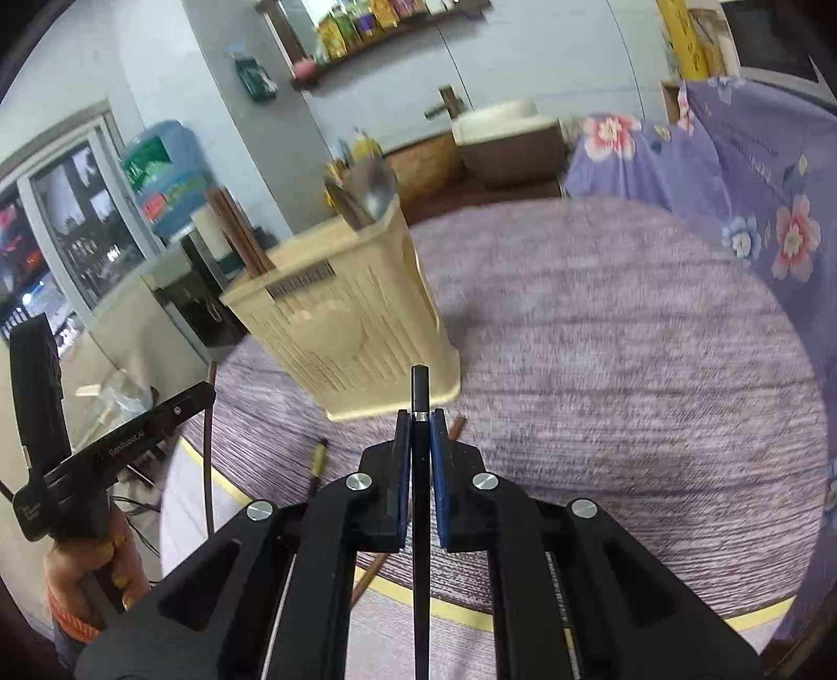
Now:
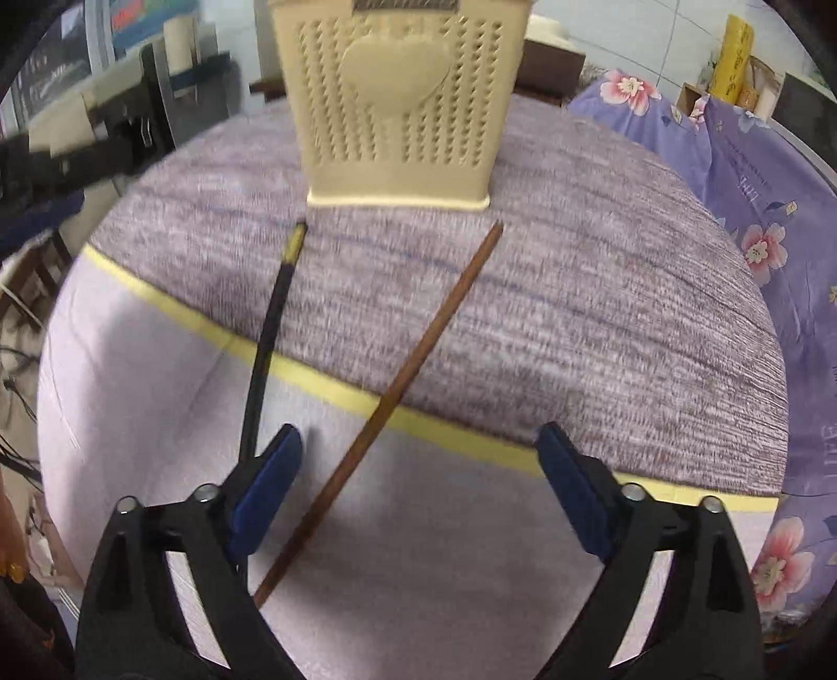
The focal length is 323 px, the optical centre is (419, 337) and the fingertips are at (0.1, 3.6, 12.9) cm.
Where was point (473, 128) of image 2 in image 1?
[406, 346]
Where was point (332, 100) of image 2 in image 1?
[304, 362]
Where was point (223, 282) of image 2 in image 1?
[280, 488]
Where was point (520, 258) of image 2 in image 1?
[478, 447]
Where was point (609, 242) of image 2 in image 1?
[576, 389]
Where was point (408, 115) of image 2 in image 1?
[357, 356]
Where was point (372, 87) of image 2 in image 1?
[322, 347]
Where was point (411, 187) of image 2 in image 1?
[390, 399]
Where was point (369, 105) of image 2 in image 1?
[329, 357]
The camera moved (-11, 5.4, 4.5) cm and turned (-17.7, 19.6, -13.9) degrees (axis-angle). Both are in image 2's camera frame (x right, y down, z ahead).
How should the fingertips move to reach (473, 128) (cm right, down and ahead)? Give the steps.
In image 1: (406, 346)
Lens distortion: significant, but it mostly cancels in the depth
With the camera's turn undone = (406, 346) rotated by (17.7, -19.6, 13.9) degrees = (297, 222)
Shift in x = 297 − 473 = -176 px
Pixels from centre = 297 − 419 = -122 px
Depth = (focal length × move right − pixels from centre × move ahead) ÷ shift = (323 × (-11) − (-122) × 4.5) ÷ (-176) = (-3553 − (-549)) ÷ (-176) = -3004 ÷ (-176) = 17.1 cm
Right of the camera ≈ 3.4 cm
Down from the camera ≈ -13.2 cm
Offset = (right, down, depth) − fingertips = (3.4, -13.2, 17.1) − (0.1, 3.6, 12.9) = (3.3, -16.8, 4.2) cm
Is that point where the fingertips would close? no
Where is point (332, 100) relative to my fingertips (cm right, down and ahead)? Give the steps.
In image 1: (304, 362)
Lens distortion: significant, but it mostly cancels in the depth
With the camera's turn undone = (304, 362) rotated by (17.7, -19.6, 13.9) degrees = (157, 202)
Shift in x = 157 − 332 = -175 px
Pixels from centre = 157 − 419 = -262 px
Depth = (focal length × move right − pixels from centre × move ahead) ÷ shift = (323 × (-11) − (-262) × 4.5) ÷ (-175) = (-3553 − (-1179)) ÷ (-175) = -2374 ÷ (-175) = 13.6 cm
Right of the camera ≈ -4.7 cm
Down from the camera ≈ -13.0 cm
Offset = (right, down, depth) − fingertips = (-4.7, -13.0, 13.6) − (0.1, 3.6, 12.9) = (-4.8, -16.6, 0.7) cm
Is that point where the fingertips would close? no
